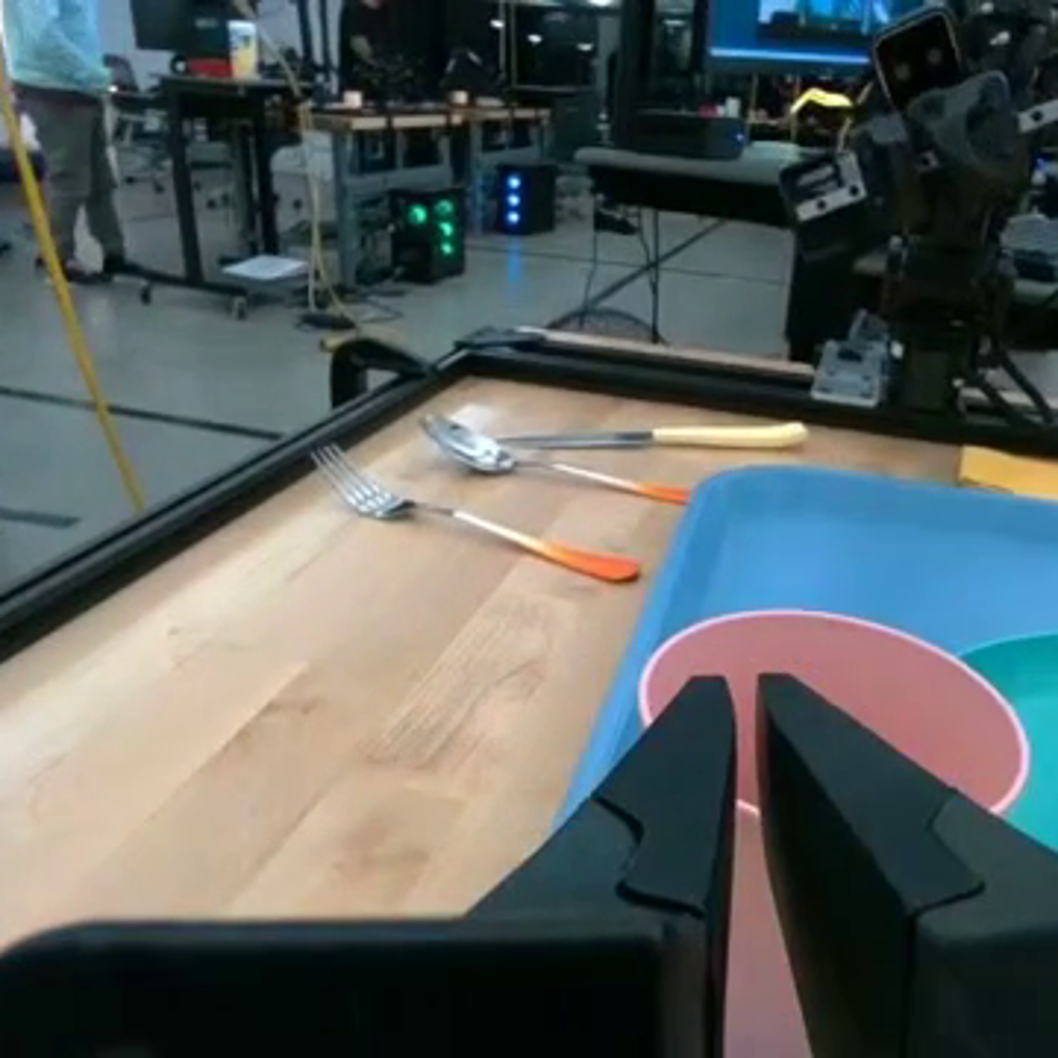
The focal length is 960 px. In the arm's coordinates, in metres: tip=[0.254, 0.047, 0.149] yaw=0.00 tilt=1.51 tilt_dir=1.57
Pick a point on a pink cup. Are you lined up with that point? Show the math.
Pink cup: pixel (877, 671)
Spot straight below the gripper: below the picture
Error right in the picture ≈ 0.047 m
Error up in the picture ≈ 0.098 m
Picture right, in the arm's axes = (cos(yaw), sin(yaw)) = (cos(0.00), sin(0.00)) = (1.000, 0.000)
Picture up, in the arm's axes = (-sin(yaw), cos(yaw)) = (0.000, 1.000)
Move = error right × picture right + error up × picture up = 0.047 × (1.000, 0.000) + 0.098 × (0.000, 1.000) = (0.047, 0.098) m
New position = tip + move = (0.254, 0.047) + (0.047, 0.098) = (0.301, 0.145) m
Length of the move = √(0.047² + 0.098²) = 0.109 m
Lined up (within 0.02 m)? 0.109 ≥ 0.02, so no
